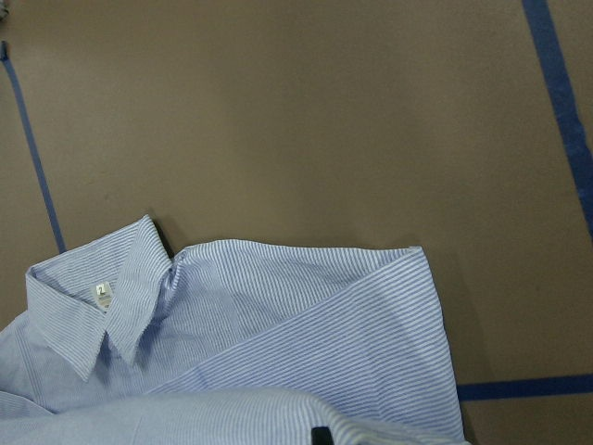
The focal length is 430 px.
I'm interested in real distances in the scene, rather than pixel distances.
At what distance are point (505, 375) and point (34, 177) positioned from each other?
0.410 metres

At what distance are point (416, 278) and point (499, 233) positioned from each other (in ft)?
0.163

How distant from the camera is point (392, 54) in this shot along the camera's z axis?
24.1cm

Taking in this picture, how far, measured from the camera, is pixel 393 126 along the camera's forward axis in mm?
245

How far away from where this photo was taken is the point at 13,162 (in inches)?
15.98

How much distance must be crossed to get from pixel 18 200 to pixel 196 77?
0.237m

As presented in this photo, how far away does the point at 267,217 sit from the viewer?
0.289 m

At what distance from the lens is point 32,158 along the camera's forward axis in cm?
39.3

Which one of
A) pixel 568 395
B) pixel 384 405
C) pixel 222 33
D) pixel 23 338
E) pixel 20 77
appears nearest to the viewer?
pixel 568 395

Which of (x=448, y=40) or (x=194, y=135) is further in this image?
(x=194, y=135)

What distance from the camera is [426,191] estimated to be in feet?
0.790

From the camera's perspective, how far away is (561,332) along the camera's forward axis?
0.721ft

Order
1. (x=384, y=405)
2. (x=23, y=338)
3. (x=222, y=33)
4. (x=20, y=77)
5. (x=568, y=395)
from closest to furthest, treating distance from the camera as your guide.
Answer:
(x=568, y=395)
(x=384, y=405)
(x=222, y=33)
(x=20, y=77)
(x=23, y=338)

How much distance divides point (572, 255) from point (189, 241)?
245mm

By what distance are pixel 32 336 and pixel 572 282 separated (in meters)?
0.457

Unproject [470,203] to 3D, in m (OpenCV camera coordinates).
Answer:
(0.093, -0.010, 0.232)

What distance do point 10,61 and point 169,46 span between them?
0.622 feet

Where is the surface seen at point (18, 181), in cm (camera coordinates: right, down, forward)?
(-26.6, -3.8, 40.6)

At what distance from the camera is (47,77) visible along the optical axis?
0.372 meters

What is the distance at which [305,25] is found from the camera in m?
0.262

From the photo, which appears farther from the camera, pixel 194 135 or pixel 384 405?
pixel 194 135

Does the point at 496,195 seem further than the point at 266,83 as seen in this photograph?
No

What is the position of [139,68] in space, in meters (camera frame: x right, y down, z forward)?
(-0.120, -0.116, 0.325)
